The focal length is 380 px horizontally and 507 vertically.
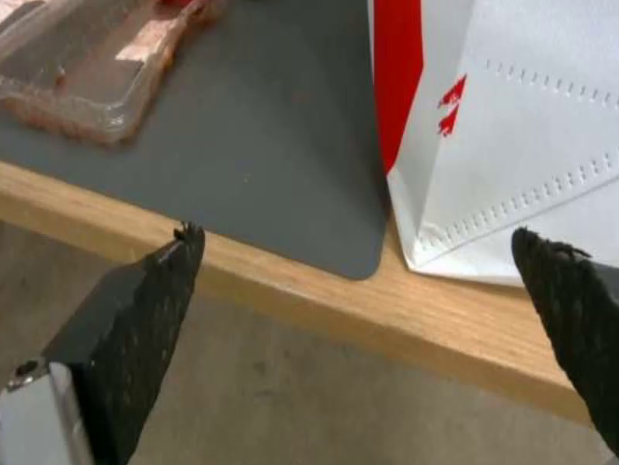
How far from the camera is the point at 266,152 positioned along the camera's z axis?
27.1cm

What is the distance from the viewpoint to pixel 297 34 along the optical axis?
36.3 centimetres

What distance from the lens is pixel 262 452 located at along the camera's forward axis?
2.832 feet

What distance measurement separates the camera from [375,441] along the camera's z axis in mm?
902

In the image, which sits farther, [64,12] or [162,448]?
[162,448]

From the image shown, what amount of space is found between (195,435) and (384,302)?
0.797 metres

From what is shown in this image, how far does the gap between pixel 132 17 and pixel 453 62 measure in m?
0.294

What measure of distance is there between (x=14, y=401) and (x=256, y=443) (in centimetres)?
87.9

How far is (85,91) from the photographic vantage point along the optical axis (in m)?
0.283

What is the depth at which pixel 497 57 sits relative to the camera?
157 millimetres

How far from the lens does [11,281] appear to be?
1.072m

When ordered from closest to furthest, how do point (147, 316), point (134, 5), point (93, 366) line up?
point (93, 366), point (147, 316), point (134, 5)

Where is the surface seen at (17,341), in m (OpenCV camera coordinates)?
(-0.733, 0.207, 0.985)

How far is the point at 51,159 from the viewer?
0.255m

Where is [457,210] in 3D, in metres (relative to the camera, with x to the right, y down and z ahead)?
(0.078, -0.009, 0.196)

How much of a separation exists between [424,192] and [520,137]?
0.162 feet

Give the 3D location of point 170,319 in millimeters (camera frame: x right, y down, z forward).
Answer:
(-39, 18, 108)

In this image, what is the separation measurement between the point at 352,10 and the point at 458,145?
26.5cm

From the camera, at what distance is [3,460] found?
0.065m

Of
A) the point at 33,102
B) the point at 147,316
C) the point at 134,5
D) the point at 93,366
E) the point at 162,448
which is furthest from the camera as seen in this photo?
the point at 162,448

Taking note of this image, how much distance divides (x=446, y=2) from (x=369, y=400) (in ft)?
2.944

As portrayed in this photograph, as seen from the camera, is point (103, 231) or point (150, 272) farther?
point (103, 231)

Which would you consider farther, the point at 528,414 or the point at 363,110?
the point at 528,414
